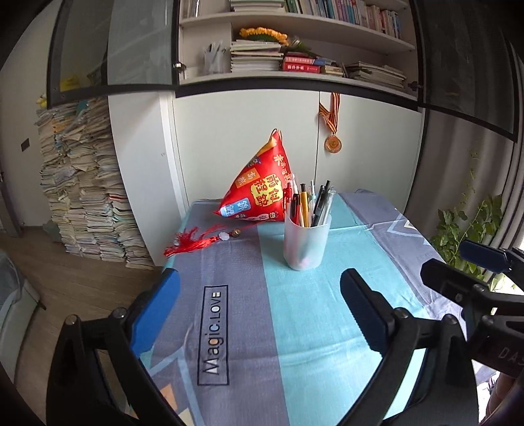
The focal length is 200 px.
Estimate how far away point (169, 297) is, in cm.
9.2
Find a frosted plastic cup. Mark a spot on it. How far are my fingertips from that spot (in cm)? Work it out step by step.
Where the fingertips would meet: at (262, 266), depth ~ 13.1 cm
Frosted plastic cup: at (304, 244), depth ~ 29.9 cm
Ahead = object depth - fingertip depth = 29.9 - 13.1 = 16.8 cm
Right of the fingertips ~ 6.3 cm
Down from the fingertips ~ 1.2 cm
Distance = sqrt(ahead**2 + right**2 + down**2) = sqrt(16.8**2 + 6.3**2 + 1.2**2) = 18.0 cm
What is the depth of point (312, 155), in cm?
71.6
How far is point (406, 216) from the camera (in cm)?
89.4
